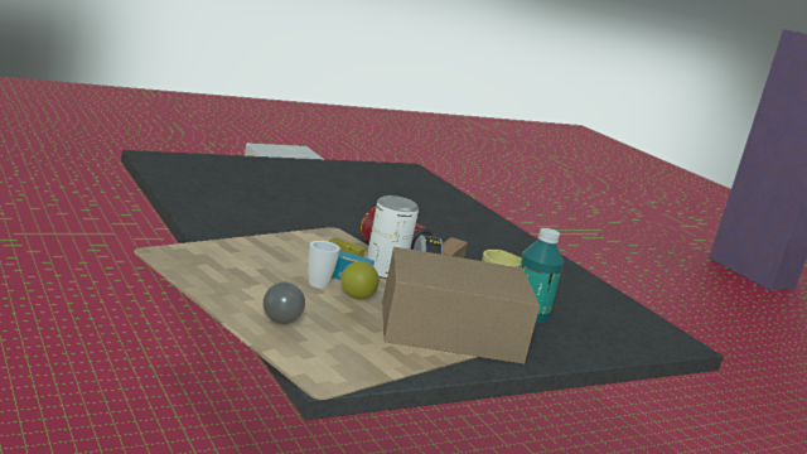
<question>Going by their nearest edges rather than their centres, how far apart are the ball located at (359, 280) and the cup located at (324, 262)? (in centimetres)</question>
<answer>1.7</answer>
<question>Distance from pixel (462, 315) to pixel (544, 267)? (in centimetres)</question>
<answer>20.8</answer>
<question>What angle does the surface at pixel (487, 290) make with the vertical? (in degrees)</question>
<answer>89</answer>
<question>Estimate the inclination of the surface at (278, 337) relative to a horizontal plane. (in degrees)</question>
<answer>0</answer>
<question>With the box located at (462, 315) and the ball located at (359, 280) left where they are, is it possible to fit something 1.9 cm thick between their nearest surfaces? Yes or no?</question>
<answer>No</answer>
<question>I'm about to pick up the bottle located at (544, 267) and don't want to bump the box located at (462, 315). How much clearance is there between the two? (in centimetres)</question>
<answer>3.4</answer>
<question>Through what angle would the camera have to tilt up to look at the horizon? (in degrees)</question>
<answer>18</answer>
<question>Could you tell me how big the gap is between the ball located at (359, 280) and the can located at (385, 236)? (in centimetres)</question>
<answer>6.8</answer>
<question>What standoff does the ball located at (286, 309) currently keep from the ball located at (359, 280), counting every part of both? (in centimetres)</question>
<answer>10.3</answer>
